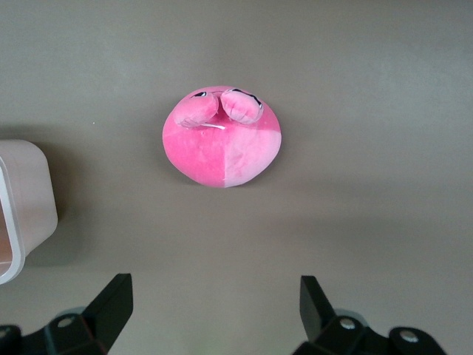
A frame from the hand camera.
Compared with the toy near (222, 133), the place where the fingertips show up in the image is lower.
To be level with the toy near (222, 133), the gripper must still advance 23.6 centimeters.
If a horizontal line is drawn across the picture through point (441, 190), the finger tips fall below it.
